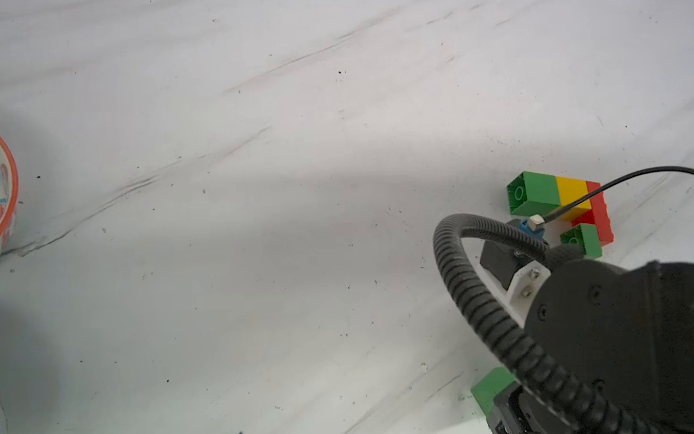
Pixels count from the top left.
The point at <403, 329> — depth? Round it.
31 cm
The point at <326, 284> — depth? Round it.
31 cm
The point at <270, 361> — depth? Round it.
28 cm
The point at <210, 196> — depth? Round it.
32 cm
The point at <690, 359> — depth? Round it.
8 cm
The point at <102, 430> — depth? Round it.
25 cm
